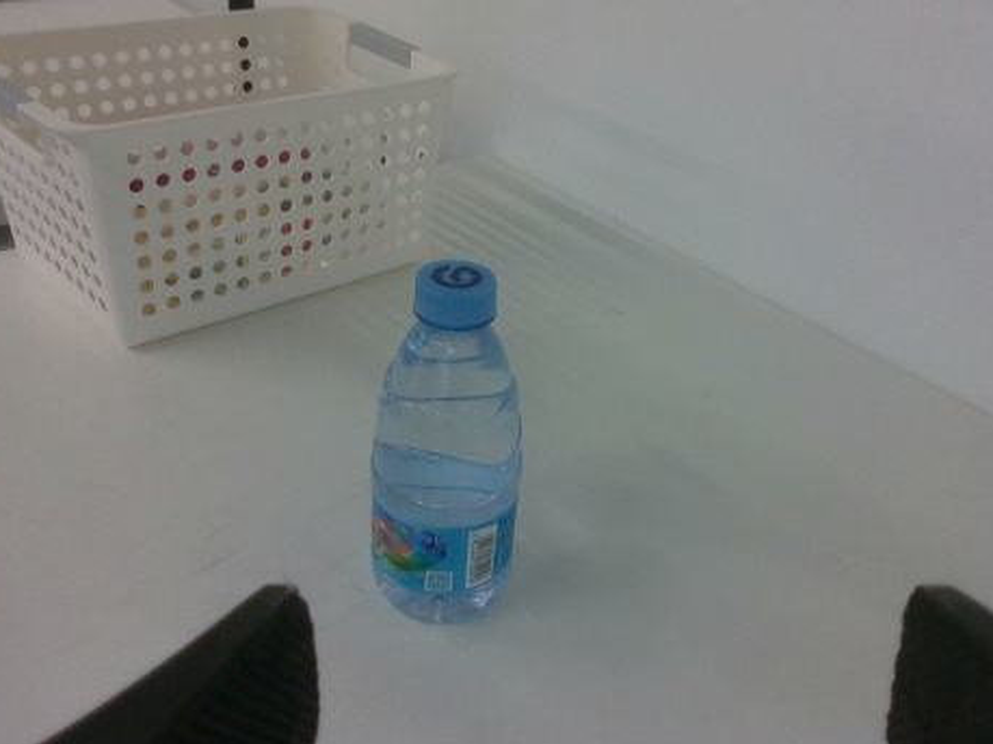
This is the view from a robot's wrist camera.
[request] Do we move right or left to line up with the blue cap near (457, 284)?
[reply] Left
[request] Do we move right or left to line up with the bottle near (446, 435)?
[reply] Left
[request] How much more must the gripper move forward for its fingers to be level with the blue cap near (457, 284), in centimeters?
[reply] About 25.5 centimeters
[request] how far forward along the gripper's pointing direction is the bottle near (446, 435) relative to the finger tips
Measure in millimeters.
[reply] About 249 millimeters
